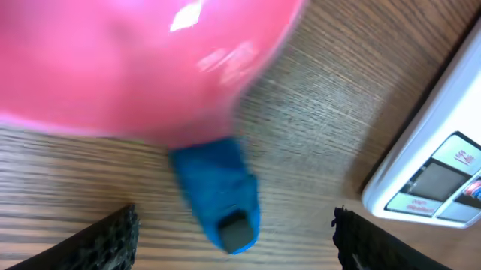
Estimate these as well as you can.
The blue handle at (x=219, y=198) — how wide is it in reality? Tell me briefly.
About 3.0 cm across.
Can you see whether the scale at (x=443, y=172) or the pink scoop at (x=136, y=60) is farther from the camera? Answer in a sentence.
The scale is farther.
